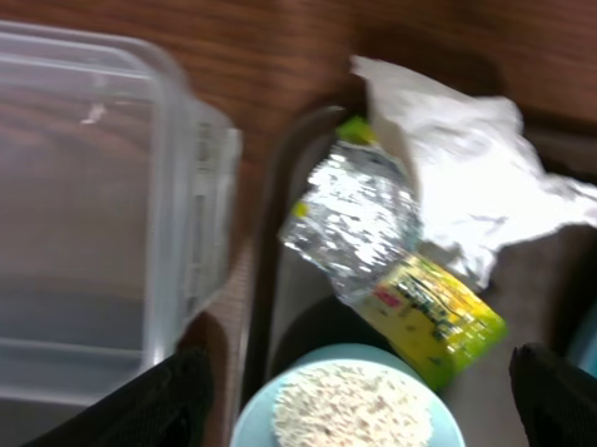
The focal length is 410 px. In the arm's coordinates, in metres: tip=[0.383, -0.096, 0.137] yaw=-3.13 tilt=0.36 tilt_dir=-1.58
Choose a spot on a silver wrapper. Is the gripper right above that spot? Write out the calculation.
Silver wrapper: pixel (351, 227)
Spot straight below the gripper: (355, 261)
Gap right in the image ≈ -0.003 m
Gap up in the image ≈ 0.020 m
Image right, in the arm's axes = (cos(yaw), sin(yaw)) = (cos(-3.13), sin(-3.13)) = (-1.000, -0.012)
Image up, in the arm's axes = (-sin(yaw), cos(yaw)) = (0.012, -1.000)
Move = gap right × image right + gap up × image up = -0.003 × (-1.000, -0.012) + 0.020 × (0.012, -1.000) = (0.003, -0.020) m
Goal = tip + move = (0.383, -0.096) + (0.003, -0.020) = (0.386, -0.116) m
Length of the move = √(0.003² + (-0.020)²) = 0.02022 m
Lined up (within 0.02 m)? 0.02022 ≥ 0.02, so no
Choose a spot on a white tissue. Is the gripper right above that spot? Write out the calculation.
White tissue: pixel (493, 202)
Spot straight below the gripper: (355, 261)
Gap right in the image ≈ 0.072 m
Gap up in the image ≈ 0.034 m
Image right, in the arm's axes = (cos(yaw), sin(yaw)) = (cos(-3.13), sin(-3.13)) = (-1.000, -0.012)
Image up, in the arm's axes = (-sin(yaw), cos(yaw)) = (0.012, -1.000)
Move = gap right × image right + gap up × image up = 0.072 × (-1.000, -0.012) + 0.034 × (0.012, -1.000) = (-0.072, -0.035) m
Goal = tip + move = (0.383, -0.096) + (-0.072, -0.035) = (0.311, -0.131) m
Length of the move = √((-0.072)² + (-0.035)²) = 0.080 m
Lined up (within 0.02 m)? 0.080 ≥ 0.02, so no
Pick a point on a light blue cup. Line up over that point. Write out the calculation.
Light blue cup: pixel (259, 410)
Spot straight below the gripper: (355, 261)
Gap right in the image ≈ -0.052 m
Gap up in the image ≈ -0.080 m
Image right, in the arm's axes = (cos(yaw), sin(yaw)) = (cos(-3.13), sin(-3.13)) = (-1.000, -0.012)
Image up, in the arm's axes = (-sin(yaw), cos(yaw)) = (0.012, -1.000)
Move = gap right × image right + gap up × image up = -0.052 × (-1.000, -0.012) + (-0.080) × (0.012, -1.000) = (0.051, 0.081) m
Goal = tip + move = (0.383, -0.096) + (0.051, 0.081) = (0.434, -0.015) m
Length of the move = √(0.051² + 0.081²) = 0.096 m
Lined up to begin with (within 0.02 m)? 0.096 ≥ 0.02, so no
